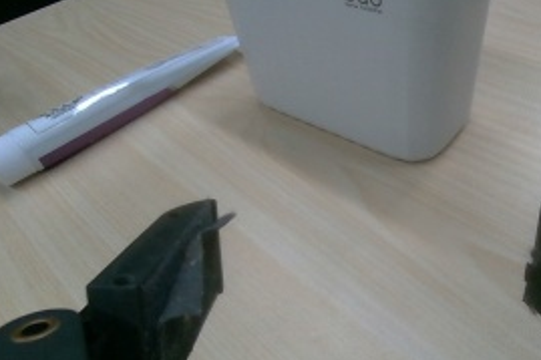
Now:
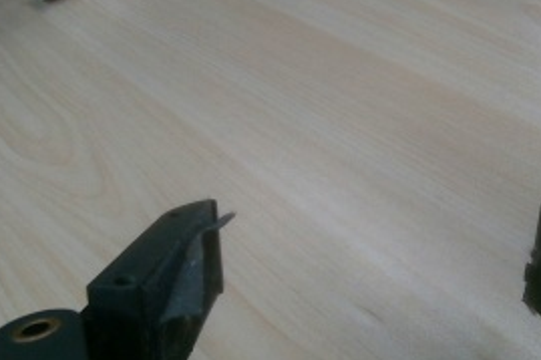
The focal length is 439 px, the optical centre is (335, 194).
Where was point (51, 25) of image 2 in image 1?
[10, 216]
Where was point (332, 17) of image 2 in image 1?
[284, 239]
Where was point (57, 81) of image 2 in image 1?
[2, 292]
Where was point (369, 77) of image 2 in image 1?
[311, 323]
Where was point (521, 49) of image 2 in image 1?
[462, 301]
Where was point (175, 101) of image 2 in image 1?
hidden
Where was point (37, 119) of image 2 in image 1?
out of view
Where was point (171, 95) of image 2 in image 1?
hidden
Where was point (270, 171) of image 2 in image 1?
out of view
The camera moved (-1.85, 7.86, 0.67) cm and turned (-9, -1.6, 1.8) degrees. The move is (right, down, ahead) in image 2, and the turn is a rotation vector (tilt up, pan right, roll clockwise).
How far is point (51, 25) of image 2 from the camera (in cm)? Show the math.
Match in image 1: (10, 216)
Lens distortion: small
Corrected for the turn = (10, 216) rotated by (9, 1.6, -1.8) degrees = (28, 157)
Disparity in y = 157 - 25 = 132 px
Pixels from centre = 157 - 194 = -37 px
Depth = (focal length * move down - pixels from centre * move ahead) / disparity = (439 * 7.86 - (-37) * 0.67) / 132 = (3450.54 - (-24.79)) / 132 = 3475.33 / 132 = 26.3 cm
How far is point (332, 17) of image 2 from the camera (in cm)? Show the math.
Match in image 1: (284, 239)
Lens distortion: small
Corrected for the turn = (284, 239) rotated by (9, 1.6, -1.8) degrees = (297, 171)
Disparity in y = 171 - 17 = 154 px
Pixels from centre = 171 - 194 = -23 px
Depth = (focal length * move down - pixels from centre * move ahead) / disparity = (439 * 7.86 - (-23) * 0.67) / 154 = (3450.54 - (-15.41)) / 154 = 3465.95 / 154 = 22.5 cm
